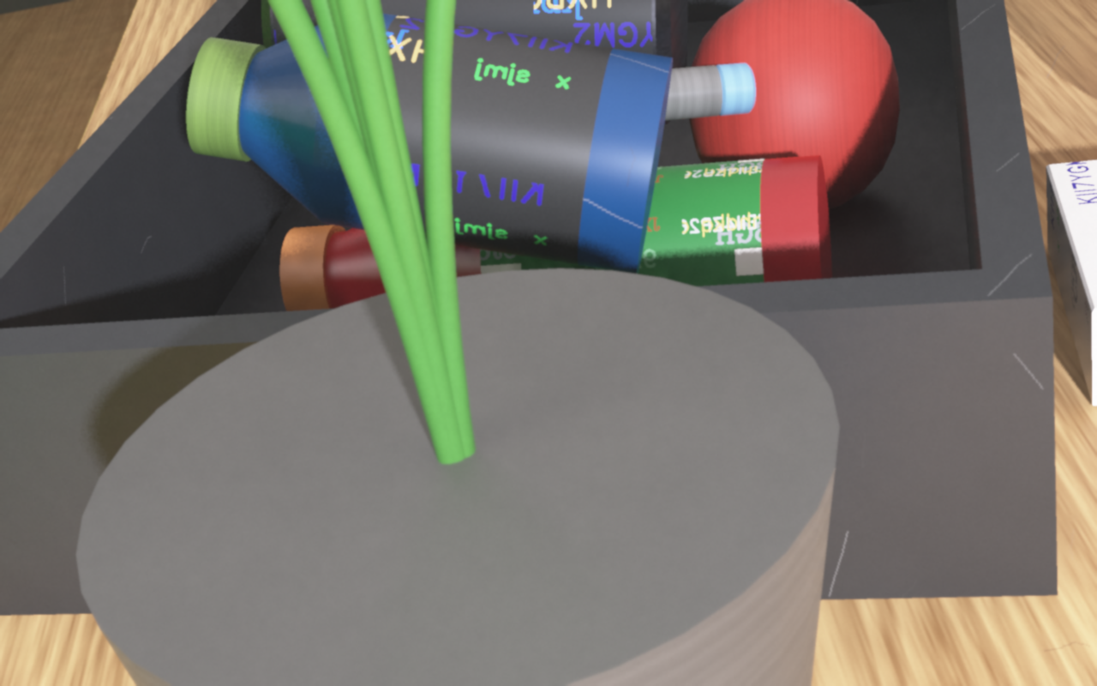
- Euclidean distance pixel (808,416) to the bottle seen at (514,136): 168 millimeters
- pixel (800,215) ↔ pixel (416,310) distance: 219 millimeters
- pixel (416,310) camera depth: 249 millimeters
- front-most of the bottle seen at (514,136), pixel (507,570): Pixel (507,570)
- nearer item, pixel (800,215) vs pixel (407,327): Pixel (407,327)
- camera depth of pixel (808,416): 259 millimeters
